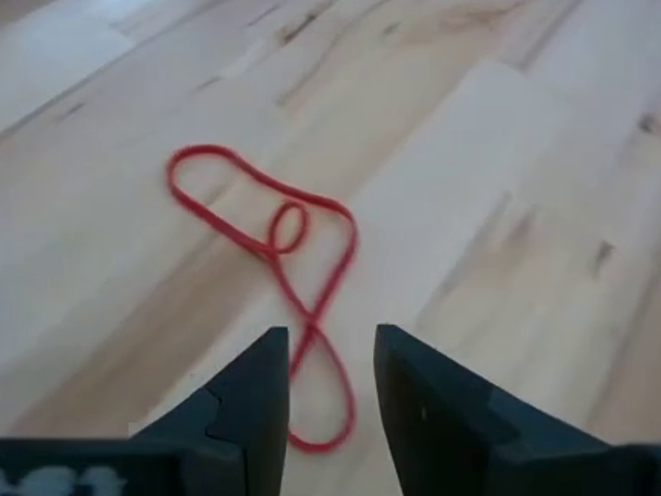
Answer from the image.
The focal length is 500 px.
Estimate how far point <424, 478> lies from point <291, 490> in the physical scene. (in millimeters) about 57 millimeters
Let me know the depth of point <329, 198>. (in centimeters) about 18.1 centimeters
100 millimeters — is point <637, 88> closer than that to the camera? no
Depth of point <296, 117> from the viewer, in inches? about 8.0 inches
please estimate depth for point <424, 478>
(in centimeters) about 8.0 centimeters
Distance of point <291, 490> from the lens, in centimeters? about 12.4 centimeters
